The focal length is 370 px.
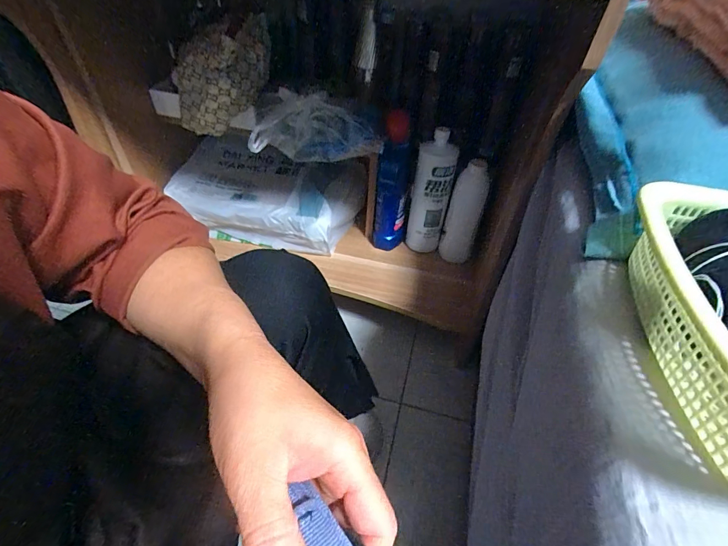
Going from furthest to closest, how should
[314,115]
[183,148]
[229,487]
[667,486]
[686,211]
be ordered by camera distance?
[183,148], [314,115], [686,211], [667,486], [229,487]

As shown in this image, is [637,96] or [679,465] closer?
[679,465]

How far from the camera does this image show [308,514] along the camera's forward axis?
0.159 metres

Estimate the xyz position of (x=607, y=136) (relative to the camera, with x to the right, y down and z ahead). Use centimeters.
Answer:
(23.9, -13.4, 36.1)

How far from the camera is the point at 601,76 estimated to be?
0.415 meters

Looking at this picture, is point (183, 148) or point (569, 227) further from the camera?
point (183, 148)

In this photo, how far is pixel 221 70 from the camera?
2.004 ft

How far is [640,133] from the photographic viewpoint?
0.333 m

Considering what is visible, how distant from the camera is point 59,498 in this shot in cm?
21.2

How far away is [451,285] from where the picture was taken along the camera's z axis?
74.9 cm

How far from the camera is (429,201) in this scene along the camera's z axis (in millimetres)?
746

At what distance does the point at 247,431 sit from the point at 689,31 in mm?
556

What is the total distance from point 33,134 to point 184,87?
0.511 m

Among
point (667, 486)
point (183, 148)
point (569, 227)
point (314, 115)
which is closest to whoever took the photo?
point (667, 486)

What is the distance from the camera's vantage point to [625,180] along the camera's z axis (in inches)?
12.77

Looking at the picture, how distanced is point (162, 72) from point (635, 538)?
0.869m

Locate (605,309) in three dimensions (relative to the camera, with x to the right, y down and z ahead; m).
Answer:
(0.179, 0.027, 0.273)

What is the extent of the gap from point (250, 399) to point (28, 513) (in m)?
0.144

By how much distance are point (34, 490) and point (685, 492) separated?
1.105 ft

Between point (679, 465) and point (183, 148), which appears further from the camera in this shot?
point (183, 148)

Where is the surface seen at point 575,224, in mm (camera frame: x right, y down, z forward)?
(201, -46, 350)

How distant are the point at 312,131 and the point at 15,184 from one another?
1.750 ft

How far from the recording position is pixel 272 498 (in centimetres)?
14.8
